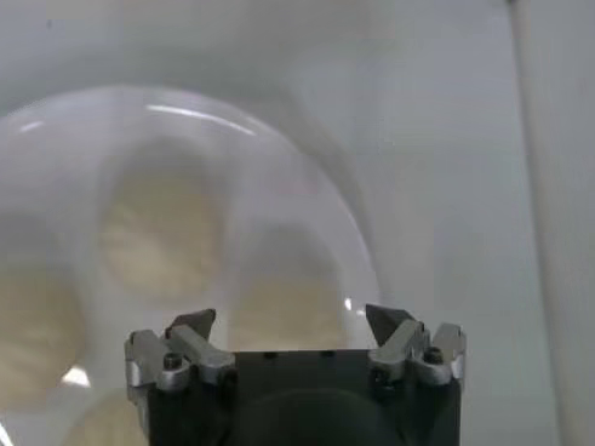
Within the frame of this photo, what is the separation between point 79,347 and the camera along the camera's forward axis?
0.25 metres

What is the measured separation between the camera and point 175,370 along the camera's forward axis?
14.5 centimetres

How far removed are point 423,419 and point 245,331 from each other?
169mm

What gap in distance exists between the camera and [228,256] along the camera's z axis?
0.29 metres

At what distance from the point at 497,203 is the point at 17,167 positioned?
0.38 metres

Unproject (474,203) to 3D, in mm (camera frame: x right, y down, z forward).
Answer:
(155, -17, 355)

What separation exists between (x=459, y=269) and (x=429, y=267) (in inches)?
1.16

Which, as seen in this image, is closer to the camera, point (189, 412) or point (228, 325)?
point (189, 412)

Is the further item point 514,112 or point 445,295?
point 514,112

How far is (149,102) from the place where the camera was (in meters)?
0.27

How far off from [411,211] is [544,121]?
6.32 inches

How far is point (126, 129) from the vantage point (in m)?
0.27

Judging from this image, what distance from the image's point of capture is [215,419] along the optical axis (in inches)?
5.11

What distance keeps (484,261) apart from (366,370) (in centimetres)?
23.8

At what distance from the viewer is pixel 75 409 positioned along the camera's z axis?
0.25 m

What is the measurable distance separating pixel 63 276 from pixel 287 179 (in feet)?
0.55

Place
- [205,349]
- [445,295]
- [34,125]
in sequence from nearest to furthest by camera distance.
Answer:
[205,349]
[34,125]
[445,295]

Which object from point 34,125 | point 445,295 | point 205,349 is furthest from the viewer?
point 445,295

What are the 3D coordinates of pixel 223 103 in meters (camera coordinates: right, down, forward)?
(-0.054, -0.086, 0.288)

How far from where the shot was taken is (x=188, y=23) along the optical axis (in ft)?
1.00

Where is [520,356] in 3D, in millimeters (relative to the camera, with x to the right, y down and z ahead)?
(192, 116, 348)

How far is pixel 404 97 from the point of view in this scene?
350 mm

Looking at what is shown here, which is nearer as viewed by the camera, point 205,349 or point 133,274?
point 205,349
